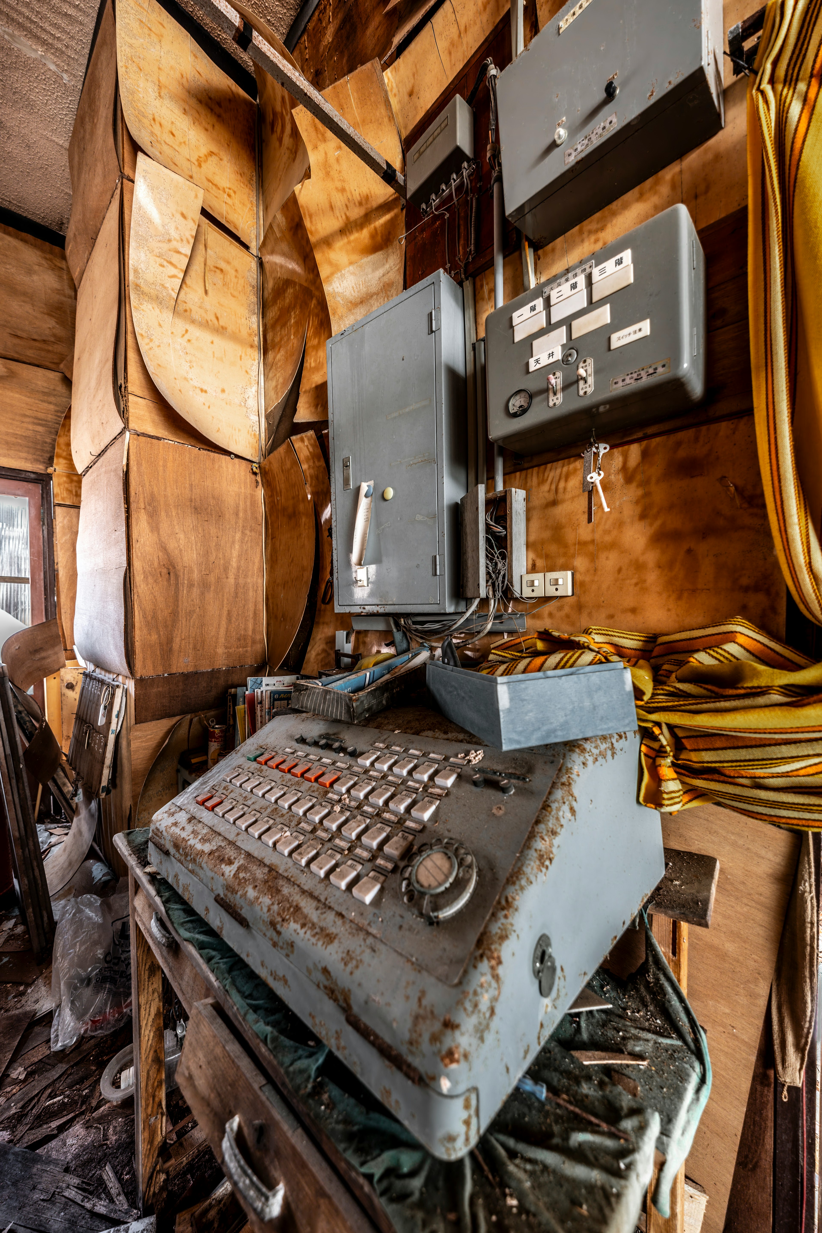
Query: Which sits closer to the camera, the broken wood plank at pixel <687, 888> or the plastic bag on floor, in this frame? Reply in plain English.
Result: the broken wood plank
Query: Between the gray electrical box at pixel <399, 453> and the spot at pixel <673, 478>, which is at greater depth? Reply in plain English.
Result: The gray electrical box at pixel <399, 453> is further away.
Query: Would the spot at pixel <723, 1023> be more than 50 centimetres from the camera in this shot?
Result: yes
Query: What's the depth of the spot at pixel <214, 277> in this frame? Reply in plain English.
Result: The depth is 159.7 centimetres.
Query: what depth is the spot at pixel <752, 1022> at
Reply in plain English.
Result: 74.1 centimetres.
